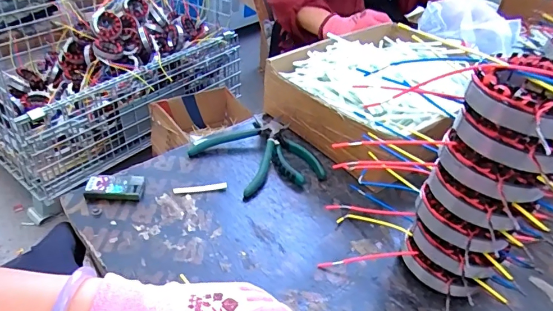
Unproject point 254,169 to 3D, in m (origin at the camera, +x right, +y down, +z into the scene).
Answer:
(-0.030, 0.019, 0.551)

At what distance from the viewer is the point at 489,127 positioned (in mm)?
329

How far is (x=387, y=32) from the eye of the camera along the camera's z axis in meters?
0.760

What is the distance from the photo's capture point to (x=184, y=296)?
31.7 cm

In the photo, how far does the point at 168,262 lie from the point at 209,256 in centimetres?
4.4

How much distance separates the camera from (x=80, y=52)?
4.199 feet

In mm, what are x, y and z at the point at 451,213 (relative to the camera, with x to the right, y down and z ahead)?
(156, 52, 384)

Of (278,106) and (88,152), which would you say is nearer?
(278,106)

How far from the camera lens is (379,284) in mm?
439

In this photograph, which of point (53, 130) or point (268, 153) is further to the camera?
point (53, 130)

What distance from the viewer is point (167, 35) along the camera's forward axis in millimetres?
1311

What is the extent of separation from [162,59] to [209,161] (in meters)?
0.779

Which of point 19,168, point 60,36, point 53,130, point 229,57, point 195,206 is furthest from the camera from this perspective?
point 60,36

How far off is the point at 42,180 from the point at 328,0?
891 mm

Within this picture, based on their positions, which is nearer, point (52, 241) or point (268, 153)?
point (52, 241)

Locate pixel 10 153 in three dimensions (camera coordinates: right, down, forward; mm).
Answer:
(-772, -5, 1129)

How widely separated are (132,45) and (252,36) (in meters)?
0.984

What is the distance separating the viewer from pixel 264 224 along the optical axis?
19.00 inches

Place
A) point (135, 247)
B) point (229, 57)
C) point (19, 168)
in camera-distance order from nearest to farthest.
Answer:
point (135, 247) < point (19, 168) < point (229, 57)

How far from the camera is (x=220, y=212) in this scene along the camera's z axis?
1.619 ft

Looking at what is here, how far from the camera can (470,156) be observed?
35.5 cm

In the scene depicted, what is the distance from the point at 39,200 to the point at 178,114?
45.6 cm

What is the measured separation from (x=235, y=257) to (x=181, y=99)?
32.03 inches
